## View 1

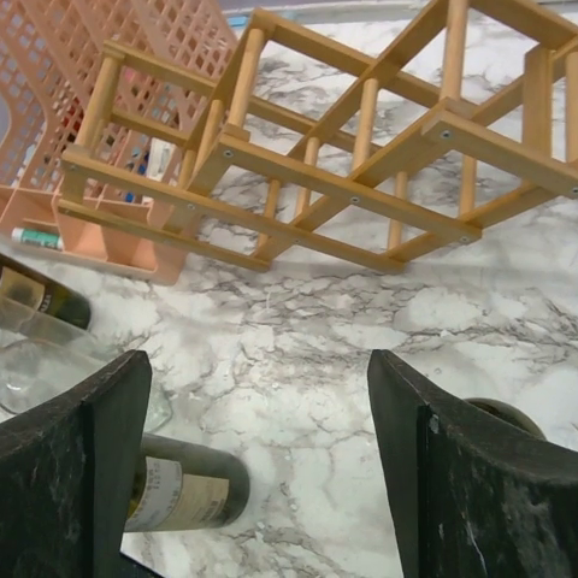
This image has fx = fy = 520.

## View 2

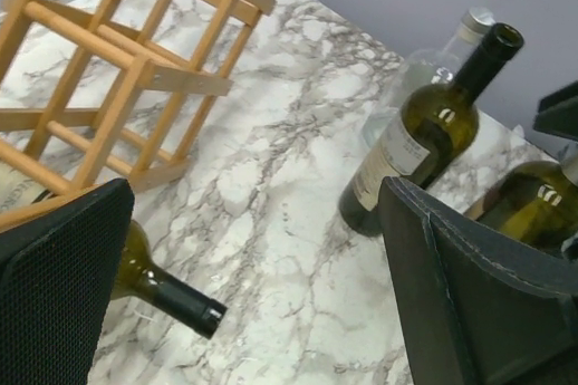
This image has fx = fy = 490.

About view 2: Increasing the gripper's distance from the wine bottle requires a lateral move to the left.
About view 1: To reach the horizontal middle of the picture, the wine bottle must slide right.
